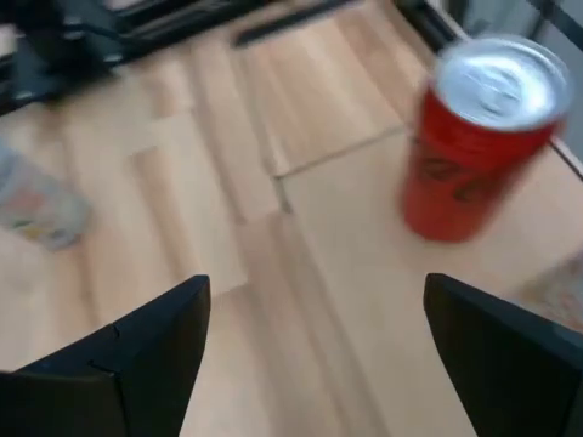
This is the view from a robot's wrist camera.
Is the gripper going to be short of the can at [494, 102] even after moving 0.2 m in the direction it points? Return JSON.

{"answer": false}

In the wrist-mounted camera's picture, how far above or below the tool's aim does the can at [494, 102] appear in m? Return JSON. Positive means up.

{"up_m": 0.043}

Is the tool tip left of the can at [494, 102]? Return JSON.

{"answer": true}

